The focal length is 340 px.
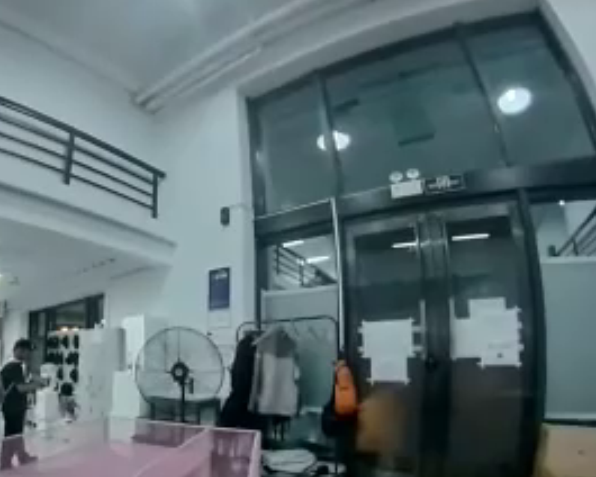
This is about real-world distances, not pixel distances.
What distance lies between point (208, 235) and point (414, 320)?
224.2 centimetres

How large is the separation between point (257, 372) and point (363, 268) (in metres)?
1.359

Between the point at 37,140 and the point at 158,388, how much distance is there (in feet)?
9.256

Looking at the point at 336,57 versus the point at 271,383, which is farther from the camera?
the point at 336,57

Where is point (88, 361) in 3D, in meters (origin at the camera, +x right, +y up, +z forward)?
(-2.574, -1.453, 3.497)

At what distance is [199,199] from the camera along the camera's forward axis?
156.03 inches

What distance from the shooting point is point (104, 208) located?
3.102m

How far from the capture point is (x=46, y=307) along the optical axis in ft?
15.971

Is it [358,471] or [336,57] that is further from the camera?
[336,57]

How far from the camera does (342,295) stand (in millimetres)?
3249

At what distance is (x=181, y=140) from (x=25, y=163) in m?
2.074

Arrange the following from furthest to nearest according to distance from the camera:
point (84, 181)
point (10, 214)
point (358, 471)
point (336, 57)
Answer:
point (336, 57)
point (84, 181)
point (358, 471)
point (10, 214)

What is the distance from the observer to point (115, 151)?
12.164 ft

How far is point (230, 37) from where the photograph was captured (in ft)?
12.629

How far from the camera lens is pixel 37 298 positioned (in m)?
4.788

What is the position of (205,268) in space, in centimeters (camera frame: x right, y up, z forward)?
(-97.4, -30.4, 362.5)

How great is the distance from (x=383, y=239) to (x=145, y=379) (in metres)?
2.619

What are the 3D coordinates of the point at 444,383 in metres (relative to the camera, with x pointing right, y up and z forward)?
(1.260, -1.090, 2.718)

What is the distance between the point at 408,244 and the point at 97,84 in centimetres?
396.4

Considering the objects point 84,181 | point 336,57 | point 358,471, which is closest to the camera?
point 358,471

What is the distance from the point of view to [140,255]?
350.3 centimetres

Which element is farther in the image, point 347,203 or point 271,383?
point 347,203

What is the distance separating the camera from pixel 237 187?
3766 mm
